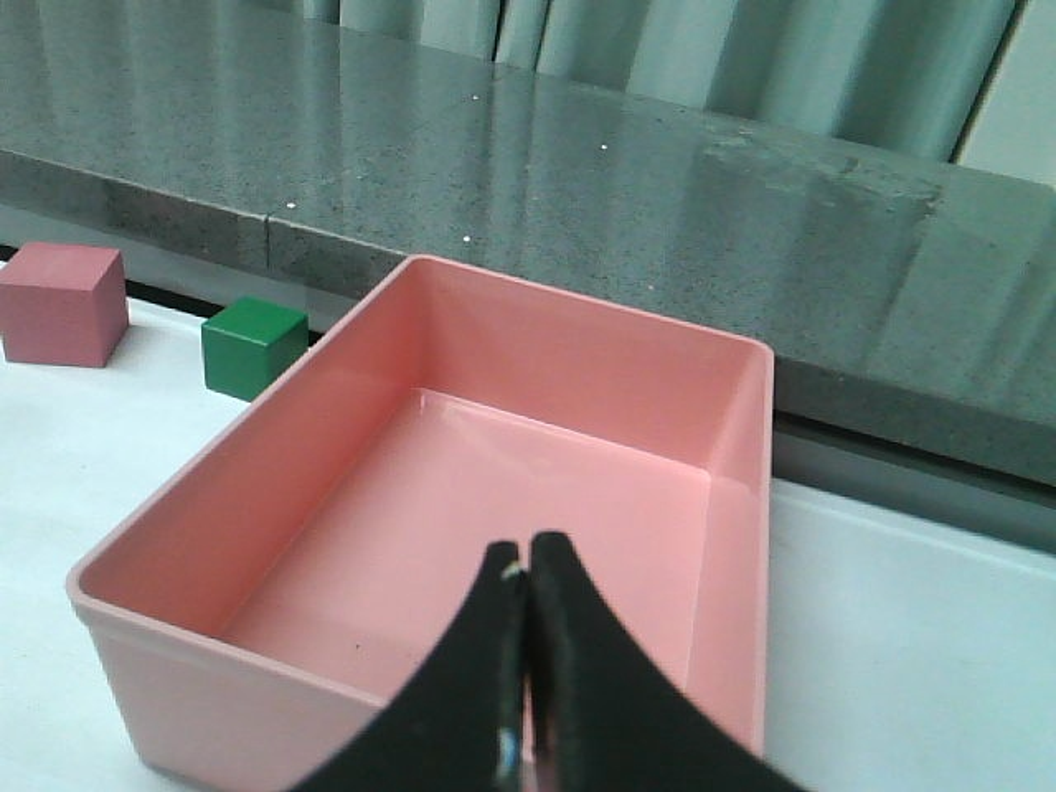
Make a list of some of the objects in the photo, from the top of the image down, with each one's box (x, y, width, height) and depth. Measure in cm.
1. dark pink block: [0, 243, 129, 123], 51.0 cm
2. pink plastic bin: [69, 257, 703, 533], 39.9 cm
3. green block: [201, 297, 108, 104], 51.0 cm

